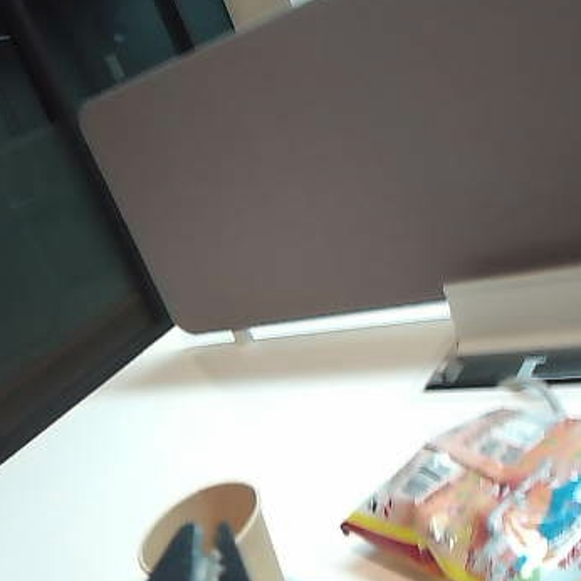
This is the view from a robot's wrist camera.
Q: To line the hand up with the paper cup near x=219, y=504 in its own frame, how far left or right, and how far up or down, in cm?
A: Move the gripper 2.8 cm left and 29.7 cm down.
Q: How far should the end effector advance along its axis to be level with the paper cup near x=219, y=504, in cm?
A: 25.3 cm more.
